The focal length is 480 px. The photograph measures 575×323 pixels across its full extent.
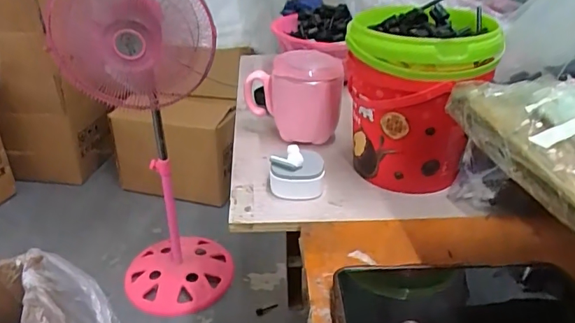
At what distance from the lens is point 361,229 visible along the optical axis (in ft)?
1.38

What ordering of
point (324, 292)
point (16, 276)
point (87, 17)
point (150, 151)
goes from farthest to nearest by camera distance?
point (150, 151)
point (87, 17)
point (16, 276)
point (324, 292)

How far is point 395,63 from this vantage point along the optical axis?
405mm

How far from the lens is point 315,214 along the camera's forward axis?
0.45m

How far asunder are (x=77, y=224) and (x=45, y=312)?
1099mm

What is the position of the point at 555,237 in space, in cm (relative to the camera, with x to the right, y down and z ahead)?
(21.3, 6.0, 40.1)

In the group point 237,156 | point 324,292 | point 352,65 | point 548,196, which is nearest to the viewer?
point 548,196

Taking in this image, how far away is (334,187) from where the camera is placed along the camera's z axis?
0.48 m

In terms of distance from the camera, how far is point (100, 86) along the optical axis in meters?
1.02

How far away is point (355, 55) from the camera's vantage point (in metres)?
0.45

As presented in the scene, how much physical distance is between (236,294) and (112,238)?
581 millimetres

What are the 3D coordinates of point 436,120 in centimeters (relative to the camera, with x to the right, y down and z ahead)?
(13.0, -3.6, 42.8)

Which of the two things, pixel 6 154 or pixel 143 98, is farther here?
pixel 6 154

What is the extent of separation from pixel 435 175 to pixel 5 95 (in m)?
1.66

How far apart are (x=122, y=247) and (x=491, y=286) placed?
1350mm

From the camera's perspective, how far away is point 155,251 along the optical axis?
1.42 m

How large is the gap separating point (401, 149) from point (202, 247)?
1071 millimetres

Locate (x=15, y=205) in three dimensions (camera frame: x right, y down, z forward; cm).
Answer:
(-95.8, 15.7, 165.7)

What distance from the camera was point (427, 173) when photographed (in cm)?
46.5

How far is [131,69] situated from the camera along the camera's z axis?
3.184ft

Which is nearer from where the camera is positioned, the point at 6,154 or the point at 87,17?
the point at 87,17

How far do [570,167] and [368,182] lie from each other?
24.9 centimetres

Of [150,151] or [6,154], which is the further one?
[6,154]
